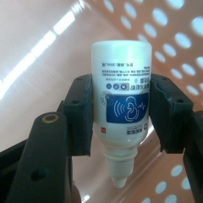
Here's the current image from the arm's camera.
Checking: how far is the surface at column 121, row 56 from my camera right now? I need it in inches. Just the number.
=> 3.2
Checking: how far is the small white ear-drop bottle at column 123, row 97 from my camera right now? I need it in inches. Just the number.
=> 3.4
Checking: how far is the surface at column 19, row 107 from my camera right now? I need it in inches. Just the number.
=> 5.4
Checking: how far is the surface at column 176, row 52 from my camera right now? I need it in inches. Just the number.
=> 3.7
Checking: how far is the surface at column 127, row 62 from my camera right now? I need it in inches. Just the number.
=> 3.2
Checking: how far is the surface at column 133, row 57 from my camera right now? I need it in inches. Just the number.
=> 3.3
